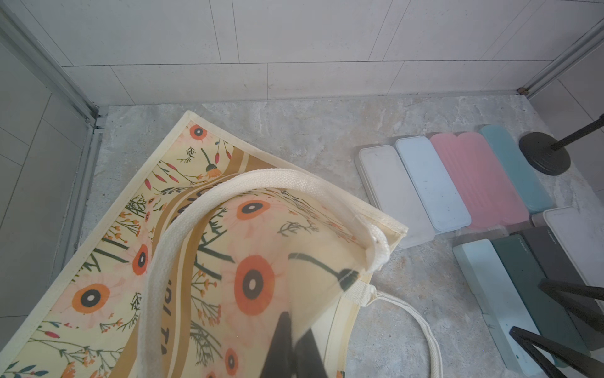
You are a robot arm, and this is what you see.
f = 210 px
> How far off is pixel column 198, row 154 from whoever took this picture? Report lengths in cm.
36.4 centimetres.
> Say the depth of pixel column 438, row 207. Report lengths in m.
0.413 metres.
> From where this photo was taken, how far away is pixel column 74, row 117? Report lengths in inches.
16.9 inches.
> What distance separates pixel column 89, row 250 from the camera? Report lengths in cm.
30.3 centimetres.
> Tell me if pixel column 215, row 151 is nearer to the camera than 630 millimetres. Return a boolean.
True
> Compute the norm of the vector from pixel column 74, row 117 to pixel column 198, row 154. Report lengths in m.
0.300 metres.
